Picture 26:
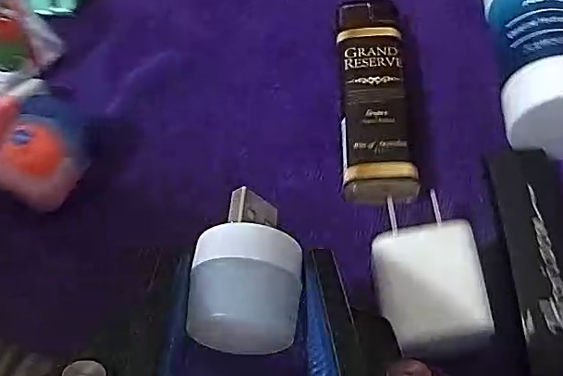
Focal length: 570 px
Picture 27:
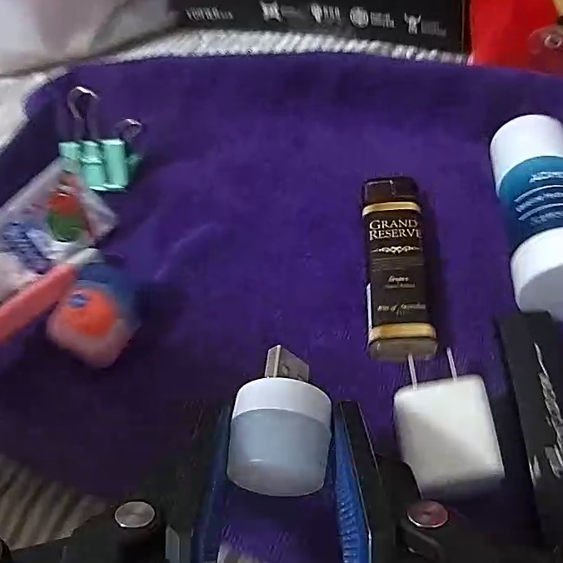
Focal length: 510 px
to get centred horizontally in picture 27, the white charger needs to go left.
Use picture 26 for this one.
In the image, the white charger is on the right.
